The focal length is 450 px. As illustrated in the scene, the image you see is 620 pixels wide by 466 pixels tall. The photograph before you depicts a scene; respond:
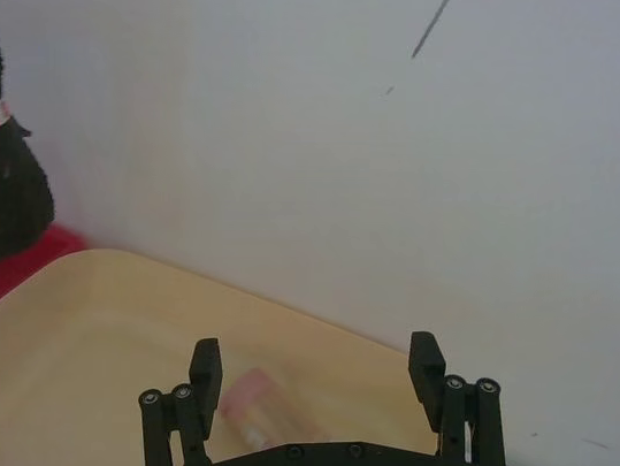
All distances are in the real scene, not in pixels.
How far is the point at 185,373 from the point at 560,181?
0.332 metres

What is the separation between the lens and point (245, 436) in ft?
1.134

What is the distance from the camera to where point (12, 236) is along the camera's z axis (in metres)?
0.221

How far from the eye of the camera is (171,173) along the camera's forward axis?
1.207ft

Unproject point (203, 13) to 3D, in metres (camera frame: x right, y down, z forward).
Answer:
(-0.071, -0.146, 0.302)

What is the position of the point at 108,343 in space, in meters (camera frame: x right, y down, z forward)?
(-0.183, 0.100, 0.400)

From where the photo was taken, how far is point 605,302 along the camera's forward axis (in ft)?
1.069

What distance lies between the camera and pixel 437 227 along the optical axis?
334mm

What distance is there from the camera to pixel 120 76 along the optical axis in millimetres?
338

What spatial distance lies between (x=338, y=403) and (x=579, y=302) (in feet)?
0.692

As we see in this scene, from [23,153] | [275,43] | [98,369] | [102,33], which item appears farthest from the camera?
[98,369]

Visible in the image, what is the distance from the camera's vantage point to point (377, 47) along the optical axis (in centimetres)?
28.8

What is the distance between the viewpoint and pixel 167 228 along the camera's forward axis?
39.6cm

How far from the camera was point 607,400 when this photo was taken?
0.367 metres

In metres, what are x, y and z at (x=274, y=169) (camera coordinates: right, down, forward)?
(-0.027, -0.048, 0.344)

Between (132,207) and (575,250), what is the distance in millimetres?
350

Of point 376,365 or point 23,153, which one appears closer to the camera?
point 23,153

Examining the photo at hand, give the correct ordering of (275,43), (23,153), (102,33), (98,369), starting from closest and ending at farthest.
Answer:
1. (23,153)
2. (275,43)
3. (102,33)
4. (98,369)

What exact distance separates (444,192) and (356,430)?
223mm

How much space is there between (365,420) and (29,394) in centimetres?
28.2

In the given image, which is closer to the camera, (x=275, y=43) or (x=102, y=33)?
(x=275, y=43)

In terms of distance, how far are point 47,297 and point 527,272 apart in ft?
1.239
